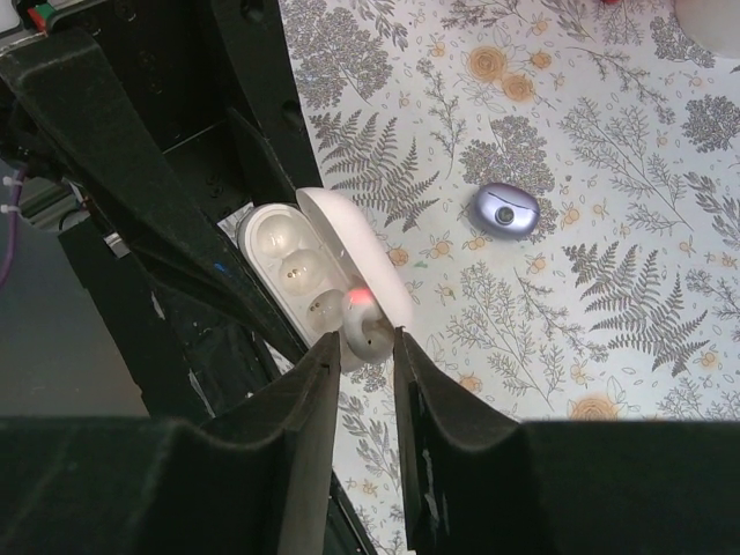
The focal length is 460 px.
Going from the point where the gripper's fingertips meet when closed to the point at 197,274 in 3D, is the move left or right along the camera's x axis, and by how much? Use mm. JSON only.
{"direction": "left", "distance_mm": 59}

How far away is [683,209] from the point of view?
43.7 centimetres

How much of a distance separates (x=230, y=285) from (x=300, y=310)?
0.080 ft

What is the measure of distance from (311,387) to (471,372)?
0.357 meters

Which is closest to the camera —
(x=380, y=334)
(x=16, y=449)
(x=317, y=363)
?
(x=16, y=449)

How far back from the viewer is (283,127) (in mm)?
151

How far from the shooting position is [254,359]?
0.443 m

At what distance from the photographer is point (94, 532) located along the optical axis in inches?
1.15

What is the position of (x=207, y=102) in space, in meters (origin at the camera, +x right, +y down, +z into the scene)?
(-0.057, -0.063, 0.157)

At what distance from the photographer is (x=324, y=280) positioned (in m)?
0.157

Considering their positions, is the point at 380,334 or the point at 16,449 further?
the point at 380,334

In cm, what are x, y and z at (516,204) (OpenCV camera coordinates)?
(13.5, -7.3, 41.9)

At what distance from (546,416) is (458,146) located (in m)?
0.275

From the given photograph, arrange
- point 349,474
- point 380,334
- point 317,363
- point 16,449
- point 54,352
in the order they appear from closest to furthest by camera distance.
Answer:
point 16,449
point 317,363
point 380,334
point 349,474
point 54,352

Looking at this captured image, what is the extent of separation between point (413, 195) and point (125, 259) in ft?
0.983

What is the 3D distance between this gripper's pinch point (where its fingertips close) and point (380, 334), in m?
0.007

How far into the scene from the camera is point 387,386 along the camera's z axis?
1.418 feet

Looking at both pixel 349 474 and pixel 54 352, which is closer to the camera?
pixel 349 474

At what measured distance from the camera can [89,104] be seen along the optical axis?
114 mm

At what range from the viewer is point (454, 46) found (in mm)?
469

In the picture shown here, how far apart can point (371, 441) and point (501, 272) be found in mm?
203

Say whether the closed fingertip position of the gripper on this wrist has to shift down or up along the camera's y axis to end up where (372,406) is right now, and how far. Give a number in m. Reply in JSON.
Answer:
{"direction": "down", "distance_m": 0.098}

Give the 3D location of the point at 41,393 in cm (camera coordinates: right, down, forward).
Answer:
(-33.0, 11.1, 45.0)

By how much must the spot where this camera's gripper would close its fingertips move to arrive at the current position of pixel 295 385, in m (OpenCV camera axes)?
(-0.014, 0.003, -0.054)

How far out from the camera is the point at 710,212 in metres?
0.436

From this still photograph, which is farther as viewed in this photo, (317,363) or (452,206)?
(452,206)

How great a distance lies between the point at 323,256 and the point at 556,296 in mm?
340
